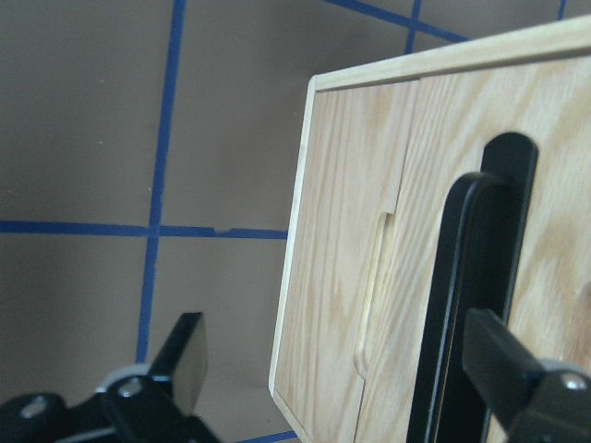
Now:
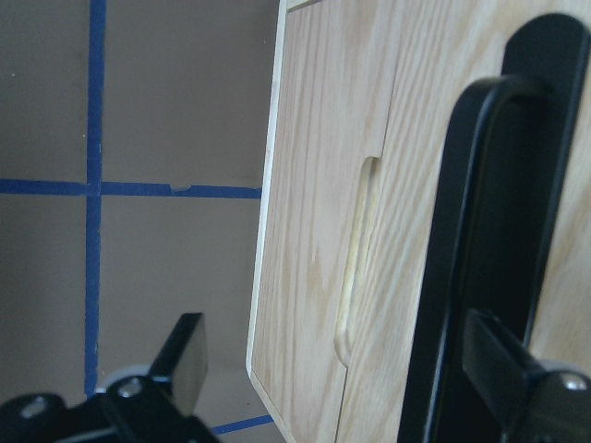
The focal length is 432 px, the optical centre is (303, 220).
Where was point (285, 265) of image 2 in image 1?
[309, 296]
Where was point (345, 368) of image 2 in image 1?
[363, 380]
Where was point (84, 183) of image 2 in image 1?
[146, 226]
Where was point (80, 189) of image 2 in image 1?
[143, 231]
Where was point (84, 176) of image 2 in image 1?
[147, 221]
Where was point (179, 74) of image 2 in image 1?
[226, 139]
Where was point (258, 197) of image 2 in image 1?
[285, 238]
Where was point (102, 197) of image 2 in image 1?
[160, 237]
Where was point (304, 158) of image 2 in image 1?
[328, 209]
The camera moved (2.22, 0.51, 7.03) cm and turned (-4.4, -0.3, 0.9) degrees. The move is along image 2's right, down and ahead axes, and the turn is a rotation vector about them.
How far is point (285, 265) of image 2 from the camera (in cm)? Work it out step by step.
Match in image 1: (309, 296)
Lens distortion: small
Without the rotation = (309, 296) rotated by (4.4, 0.3, -0.9) degrees = (312, 262)
Shift in x = 312 − 285 = 27 px
Pixels from centre = 312 − 303 = 9 px
Depth = (focal length × move right − pixels from centre × move ahead) / shift = (432 × 2.22 − 9 × 7.03) / 27 = (959.04 − 63.27) / 27 = 895.77 / 27 = 33.2 cm
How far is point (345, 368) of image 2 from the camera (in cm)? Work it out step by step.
Match in image 1: (363, 380)
Lens distortion: small
Without the rotation = (363, 380) rotated by (4.4, 0.3, -0.9) degrees = (366, 342)
Shift in y = 342 − 368 = -26 px
Pixels from centre = 342 − 220 = 122 px
Depth = (focal length × move down − pixels from centre × move ahead) / shift = (432 × 0.51 − 122 × 7.03) / (-26) = (220.32 − 857.66) / (-26) = -637.34 / (-26) = 24.5 cm
